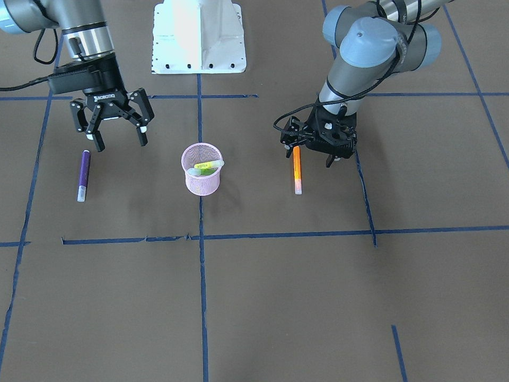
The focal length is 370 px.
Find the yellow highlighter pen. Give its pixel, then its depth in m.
(207, 165), 0.834 m
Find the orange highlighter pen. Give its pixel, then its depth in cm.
(296, 149), 93.0 cm
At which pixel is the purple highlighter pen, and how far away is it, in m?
(85, 168), 0.882 m
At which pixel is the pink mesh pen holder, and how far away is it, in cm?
(195, 154), 85.9 cm
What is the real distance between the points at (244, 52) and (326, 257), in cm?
62.0
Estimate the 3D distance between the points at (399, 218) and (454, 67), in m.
0.542
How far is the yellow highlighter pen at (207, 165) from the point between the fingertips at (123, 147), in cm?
19.9
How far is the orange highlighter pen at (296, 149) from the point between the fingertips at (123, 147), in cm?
43.6
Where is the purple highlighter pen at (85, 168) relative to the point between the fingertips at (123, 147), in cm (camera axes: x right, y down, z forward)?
-13.8, 3.1, 16.4
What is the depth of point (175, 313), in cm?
76.3
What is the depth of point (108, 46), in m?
0.624
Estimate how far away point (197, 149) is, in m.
0.854
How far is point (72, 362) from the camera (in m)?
0.719
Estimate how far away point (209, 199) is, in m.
0.874
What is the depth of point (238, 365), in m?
0.728
